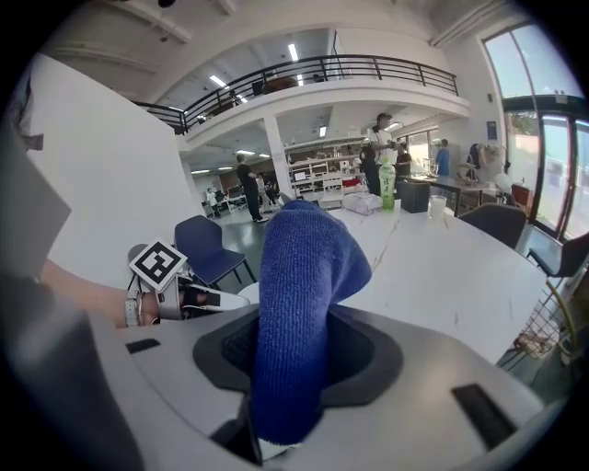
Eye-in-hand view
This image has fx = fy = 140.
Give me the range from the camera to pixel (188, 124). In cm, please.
around 276.7 centimeters
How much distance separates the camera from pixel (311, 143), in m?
around 2.772 meters
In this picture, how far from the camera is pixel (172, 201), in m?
around 1.317 meters
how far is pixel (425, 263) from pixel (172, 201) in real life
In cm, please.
around 215.2 centimeters
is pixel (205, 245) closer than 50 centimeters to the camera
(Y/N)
N
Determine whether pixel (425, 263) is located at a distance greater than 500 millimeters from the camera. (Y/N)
N
